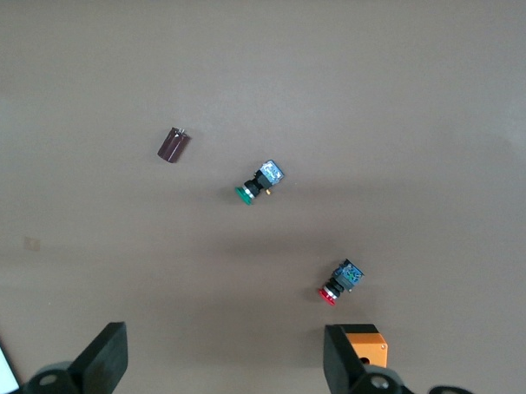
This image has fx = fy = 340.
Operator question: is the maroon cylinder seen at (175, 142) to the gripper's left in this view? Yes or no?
Yes.

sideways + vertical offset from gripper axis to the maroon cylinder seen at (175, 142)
Left: 104 millimetres, then up: 122 millimetres.

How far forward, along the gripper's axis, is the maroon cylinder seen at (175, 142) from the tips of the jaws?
387 millimetres.

